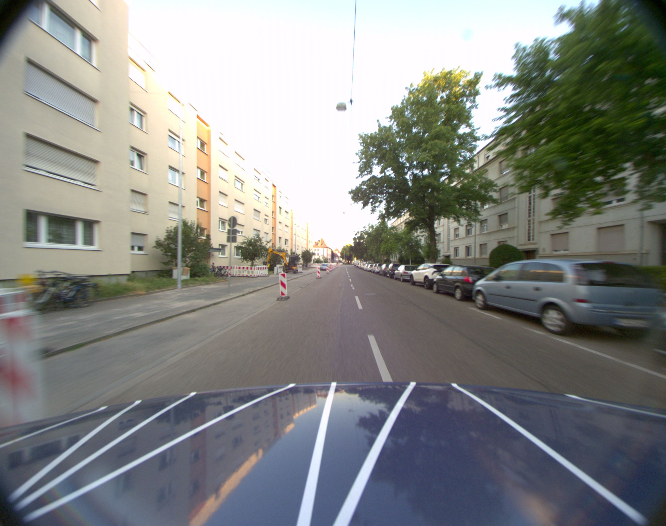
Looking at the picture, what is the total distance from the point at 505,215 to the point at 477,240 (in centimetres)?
541

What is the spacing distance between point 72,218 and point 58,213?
1.55ft

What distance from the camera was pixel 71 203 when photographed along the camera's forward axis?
9805mm

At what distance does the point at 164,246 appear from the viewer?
15609 millimetres

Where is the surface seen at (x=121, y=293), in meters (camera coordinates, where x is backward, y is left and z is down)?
(-9.73, 8.85, 1.18)

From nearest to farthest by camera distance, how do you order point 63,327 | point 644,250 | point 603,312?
point 603,312
point 63,327
point 644,250

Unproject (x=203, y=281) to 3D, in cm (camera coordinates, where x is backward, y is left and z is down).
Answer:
(-1559, 869, 106)

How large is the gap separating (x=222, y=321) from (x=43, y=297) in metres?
4.67

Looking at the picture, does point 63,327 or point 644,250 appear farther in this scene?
point 644,250

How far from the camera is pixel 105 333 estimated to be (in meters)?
5.47

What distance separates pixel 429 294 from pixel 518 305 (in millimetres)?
6649

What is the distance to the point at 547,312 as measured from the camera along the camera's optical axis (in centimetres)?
504

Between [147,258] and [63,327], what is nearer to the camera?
[63,327]

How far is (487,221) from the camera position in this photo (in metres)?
29.0

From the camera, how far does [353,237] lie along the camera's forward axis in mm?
75735

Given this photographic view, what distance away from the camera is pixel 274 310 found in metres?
8.62

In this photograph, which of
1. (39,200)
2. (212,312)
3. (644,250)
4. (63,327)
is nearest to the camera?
(63,327)

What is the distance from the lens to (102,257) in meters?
11.0

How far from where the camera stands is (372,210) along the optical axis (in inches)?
897

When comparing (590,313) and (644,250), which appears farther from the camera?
(644,250)

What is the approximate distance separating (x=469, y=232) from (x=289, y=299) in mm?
31792

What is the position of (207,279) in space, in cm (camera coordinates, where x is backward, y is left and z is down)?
(-1743, 948, 100)

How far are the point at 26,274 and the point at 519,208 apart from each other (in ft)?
112
